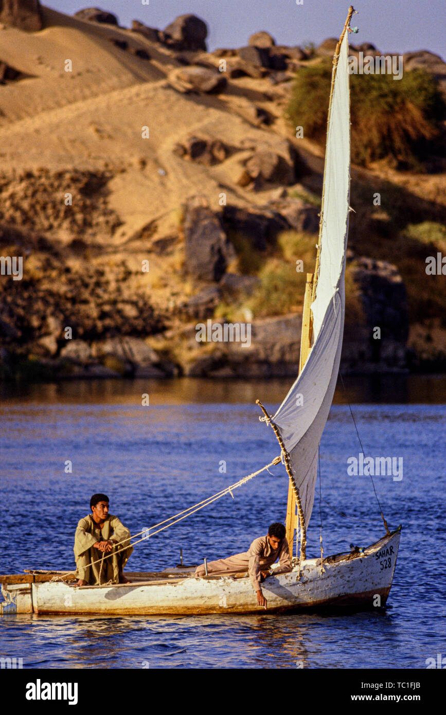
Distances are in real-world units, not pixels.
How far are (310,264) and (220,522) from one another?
41103mm

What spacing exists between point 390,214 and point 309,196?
8.00m

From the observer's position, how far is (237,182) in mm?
70375

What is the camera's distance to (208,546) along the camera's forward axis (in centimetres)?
1764

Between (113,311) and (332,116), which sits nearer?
(332,116)

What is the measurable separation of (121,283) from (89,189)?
32.8ft

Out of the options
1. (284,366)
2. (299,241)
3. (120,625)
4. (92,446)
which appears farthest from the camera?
(299,241)

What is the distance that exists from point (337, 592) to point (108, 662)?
3.47 meters

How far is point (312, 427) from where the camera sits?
13.5 metres

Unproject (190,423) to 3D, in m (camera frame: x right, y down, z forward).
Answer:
(-1.18, 2.38, 34.78)

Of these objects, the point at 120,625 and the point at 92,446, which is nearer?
the point at 120,625

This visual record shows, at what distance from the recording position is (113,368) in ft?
170

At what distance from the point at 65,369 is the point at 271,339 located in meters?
11.2

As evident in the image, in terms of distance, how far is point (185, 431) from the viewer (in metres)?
32.9

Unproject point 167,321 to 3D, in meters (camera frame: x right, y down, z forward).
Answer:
(-3.20, -2.08, 55.72)

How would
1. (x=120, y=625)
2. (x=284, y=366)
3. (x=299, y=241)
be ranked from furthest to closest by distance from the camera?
(x=299, y=241), (x=284, y=366), (x=120, y=625)

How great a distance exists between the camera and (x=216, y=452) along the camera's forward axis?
94.6 feet

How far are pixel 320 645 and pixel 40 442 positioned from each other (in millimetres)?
19496

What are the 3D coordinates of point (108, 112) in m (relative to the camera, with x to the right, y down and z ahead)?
(-9.02, -19.28, 75.44)

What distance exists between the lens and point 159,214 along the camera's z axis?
6400 centimetres

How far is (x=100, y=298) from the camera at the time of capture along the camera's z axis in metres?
57.5

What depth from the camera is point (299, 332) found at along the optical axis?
166 ft

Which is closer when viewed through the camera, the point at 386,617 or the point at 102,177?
the point at 386,617
